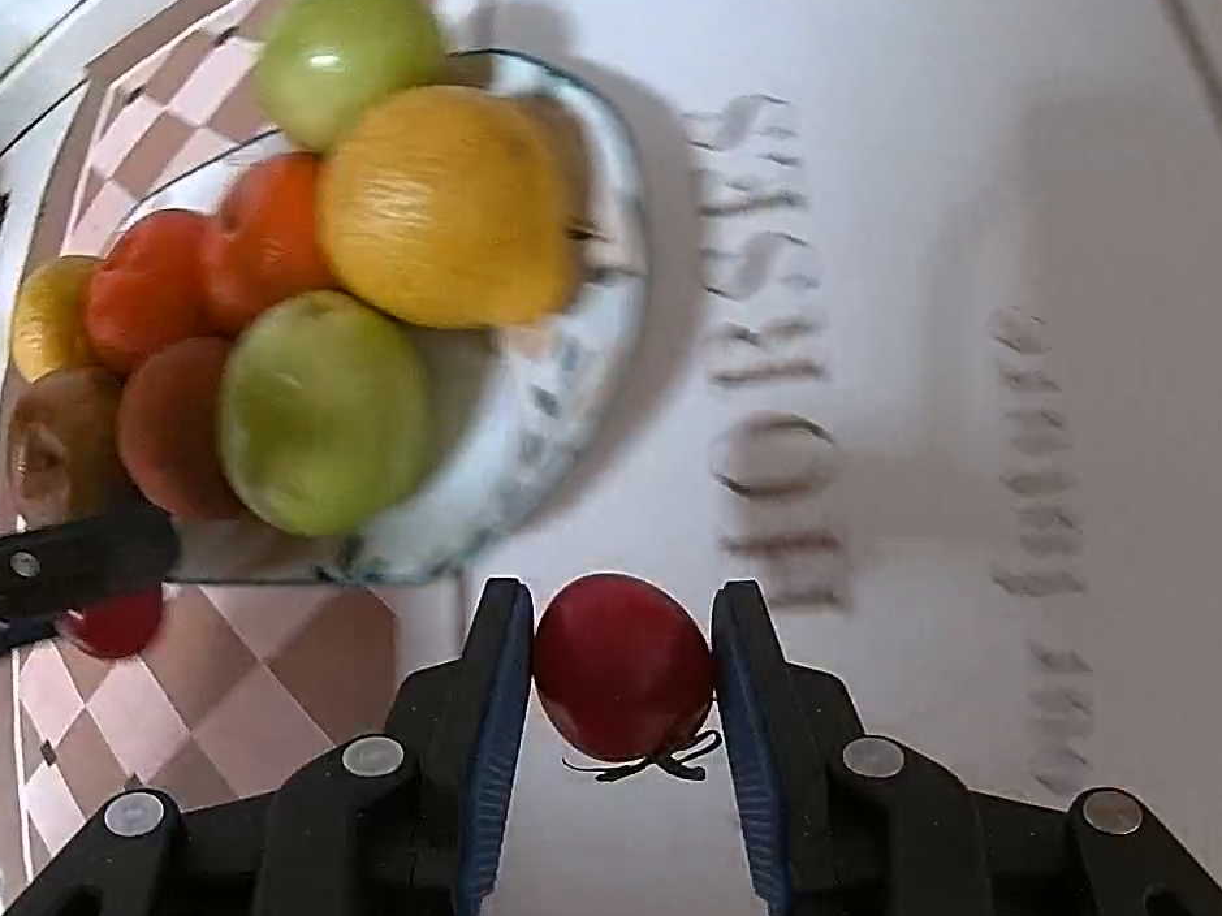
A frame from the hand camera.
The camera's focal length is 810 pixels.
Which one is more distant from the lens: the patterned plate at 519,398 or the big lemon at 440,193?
the patterned plate
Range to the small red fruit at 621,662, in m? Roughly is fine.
around 0.11 meters
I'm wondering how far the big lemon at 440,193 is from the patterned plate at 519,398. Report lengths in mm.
around 61 millimeters
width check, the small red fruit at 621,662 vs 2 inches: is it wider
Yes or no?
no
